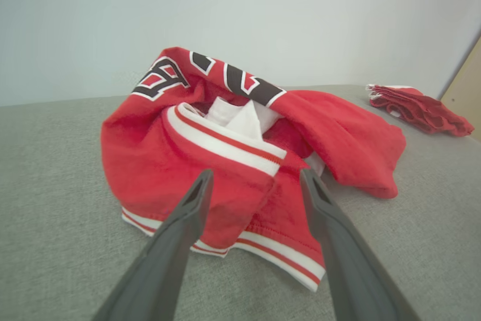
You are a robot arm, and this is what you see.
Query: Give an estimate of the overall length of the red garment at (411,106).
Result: Somewhere around 198 millimetres.
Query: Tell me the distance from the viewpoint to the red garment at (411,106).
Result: That's 362 millimetres.
